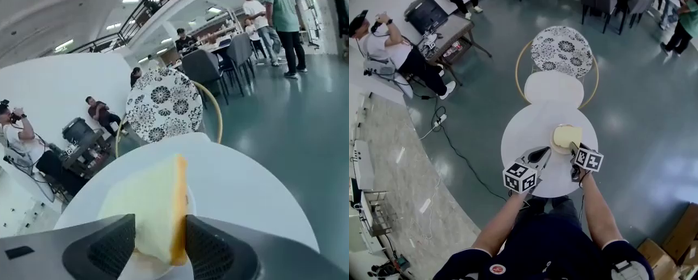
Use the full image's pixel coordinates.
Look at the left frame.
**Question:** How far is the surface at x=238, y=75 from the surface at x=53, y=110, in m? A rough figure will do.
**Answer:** ~3.48 metres.

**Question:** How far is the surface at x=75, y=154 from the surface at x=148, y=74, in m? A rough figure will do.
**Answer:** ~1.18 metres.

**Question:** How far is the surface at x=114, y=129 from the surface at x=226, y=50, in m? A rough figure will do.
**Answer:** ~2.80 metres.

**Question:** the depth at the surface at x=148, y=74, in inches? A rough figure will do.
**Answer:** ~23 inches.

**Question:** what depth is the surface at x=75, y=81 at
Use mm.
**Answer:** ~2301 millimetres.

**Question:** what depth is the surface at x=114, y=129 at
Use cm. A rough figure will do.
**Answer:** ~290 centimetres.

